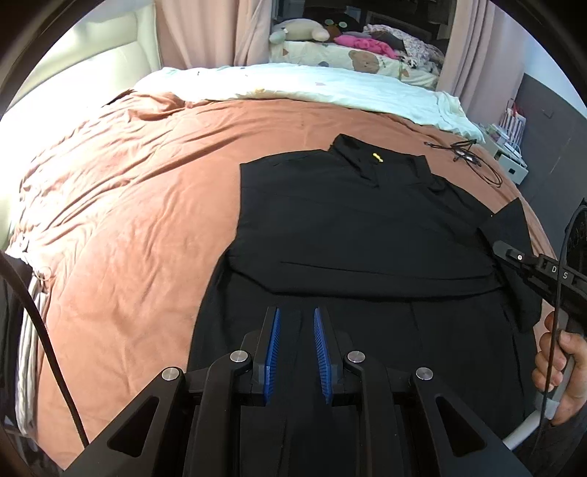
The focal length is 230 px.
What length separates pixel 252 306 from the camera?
25.1 centimetres

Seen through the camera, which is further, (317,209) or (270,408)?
(317,209)

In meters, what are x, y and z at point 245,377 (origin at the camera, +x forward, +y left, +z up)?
(0.068, 0.017, -0.042)

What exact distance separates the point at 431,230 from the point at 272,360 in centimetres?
36.6

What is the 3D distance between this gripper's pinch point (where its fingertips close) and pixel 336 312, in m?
0.137

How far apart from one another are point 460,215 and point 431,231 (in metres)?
0.120

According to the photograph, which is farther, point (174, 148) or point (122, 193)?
point (174, 148)

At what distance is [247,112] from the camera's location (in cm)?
57.1

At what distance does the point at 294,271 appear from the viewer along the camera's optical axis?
0.279 metres

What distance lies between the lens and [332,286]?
0.270 meters

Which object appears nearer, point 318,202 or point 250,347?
point 250,347

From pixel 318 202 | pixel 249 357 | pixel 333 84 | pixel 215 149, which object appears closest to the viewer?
pixel 249 357

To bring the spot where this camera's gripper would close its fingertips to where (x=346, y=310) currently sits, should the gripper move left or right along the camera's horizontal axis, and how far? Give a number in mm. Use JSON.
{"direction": "right", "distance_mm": 61}

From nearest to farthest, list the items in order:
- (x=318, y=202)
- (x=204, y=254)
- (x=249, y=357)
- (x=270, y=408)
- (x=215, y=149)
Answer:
1. (x=249, y=357)
2. (x=270, y=408)
3. (x=204, y=254)
4. (x=318, y=202)
5. (x=215, y=149)

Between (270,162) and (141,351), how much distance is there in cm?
38.1

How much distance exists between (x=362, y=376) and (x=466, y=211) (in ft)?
1.625

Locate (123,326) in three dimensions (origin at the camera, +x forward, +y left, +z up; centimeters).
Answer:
(22.4, 22.7, -9.5)

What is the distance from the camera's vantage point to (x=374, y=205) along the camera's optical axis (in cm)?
36.0

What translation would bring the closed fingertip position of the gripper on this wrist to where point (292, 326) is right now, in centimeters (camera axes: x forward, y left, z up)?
(11.1, 0.3, -4.5)

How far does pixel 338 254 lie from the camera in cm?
29.8

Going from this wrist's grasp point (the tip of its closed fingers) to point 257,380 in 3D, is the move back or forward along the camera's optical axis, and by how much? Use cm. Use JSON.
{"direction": "back", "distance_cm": 6.4}

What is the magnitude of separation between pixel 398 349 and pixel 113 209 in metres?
0.538

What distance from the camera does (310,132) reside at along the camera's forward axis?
0.516 m

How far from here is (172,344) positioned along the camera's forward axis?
223 mm

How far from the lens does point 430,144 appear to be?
0.562 m

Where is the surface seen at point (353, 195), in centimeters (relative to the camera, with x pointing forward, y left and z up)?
(37.0, -10.0, 10.3)
